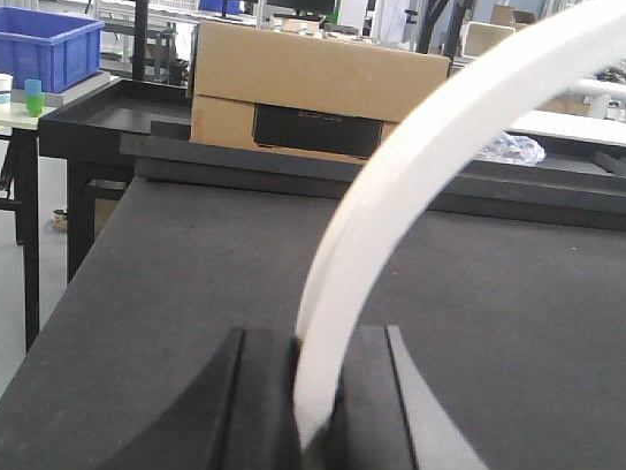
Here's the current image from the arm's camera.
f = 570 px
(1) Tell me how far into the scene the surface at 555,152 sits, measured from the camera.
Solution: approx. 1.967 m
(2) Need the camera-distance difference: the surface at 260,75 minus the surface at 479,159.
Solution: approx. -0.280 m
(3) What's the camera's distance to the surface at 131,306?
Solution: approx. 0.646 m
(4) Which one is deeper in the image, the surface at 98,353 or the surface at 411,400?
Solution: the surface at 98,353
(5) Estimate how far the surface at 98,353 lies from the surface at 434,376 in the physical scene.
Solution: approx. 0.343 m
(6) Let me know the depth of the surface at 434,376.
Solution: approx. 0.616 m
